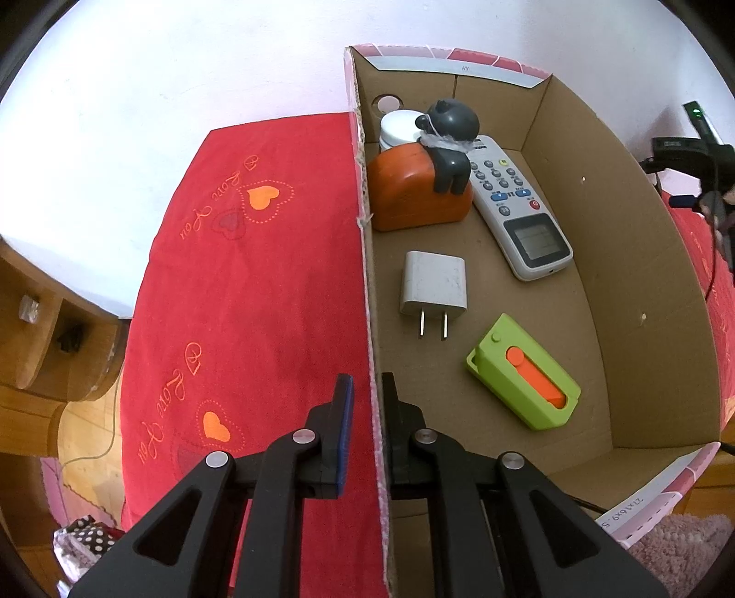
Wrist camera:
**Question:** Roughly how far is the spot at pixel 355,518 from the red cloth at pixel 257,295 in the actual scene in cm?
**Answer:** 15.3 cm

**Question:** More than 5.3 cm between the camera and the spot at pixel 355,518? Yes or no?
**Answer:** Yes

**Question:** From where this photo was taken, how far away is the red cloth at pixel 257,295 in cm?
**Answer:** 17.8 cm

